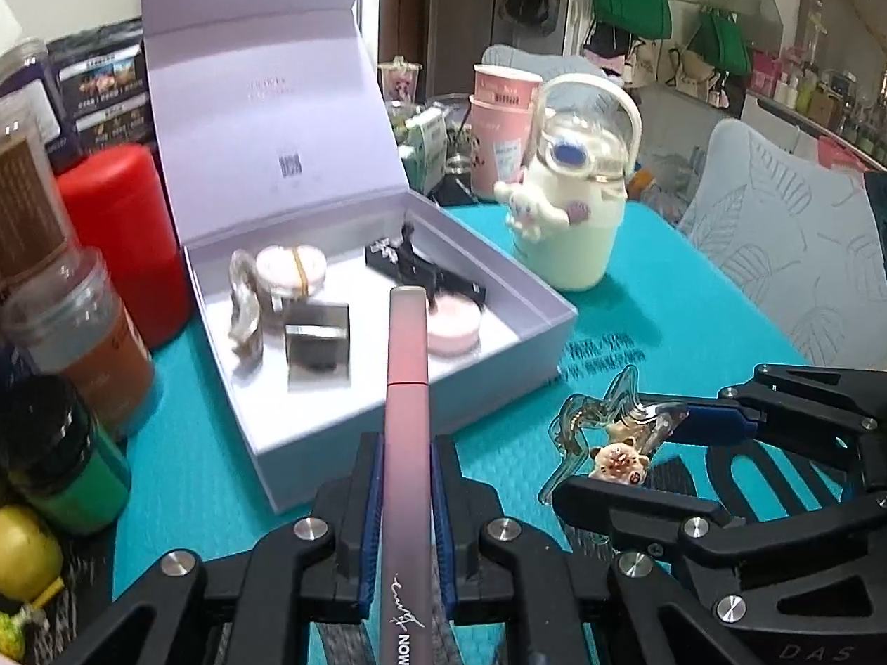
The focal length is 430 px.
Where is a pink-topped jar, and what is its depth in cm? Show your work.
Pixel: (292, 270)
Opposite edges: (255, 272), (326, 272)
Size in the image = 326 - 255 = 71 px
Real size ≈ 5.3 cm
Distance = focal length * real size / size in the image = 430 * 5.3 / 71 = 32.1 cm
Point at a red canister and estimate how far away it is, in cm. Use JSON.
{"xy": [124, 238], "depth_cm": 24.9}
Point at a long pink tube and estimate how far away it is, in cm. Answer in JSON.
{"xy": [406, 421], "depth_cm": 12.0}
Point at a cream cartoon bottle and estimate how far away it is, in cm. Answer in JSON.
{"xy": [573, 210], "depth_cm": 31.7}
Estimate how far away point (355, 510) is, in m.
0.085
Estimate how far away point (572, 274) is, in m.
0.364
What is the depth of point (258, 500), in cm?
22.3
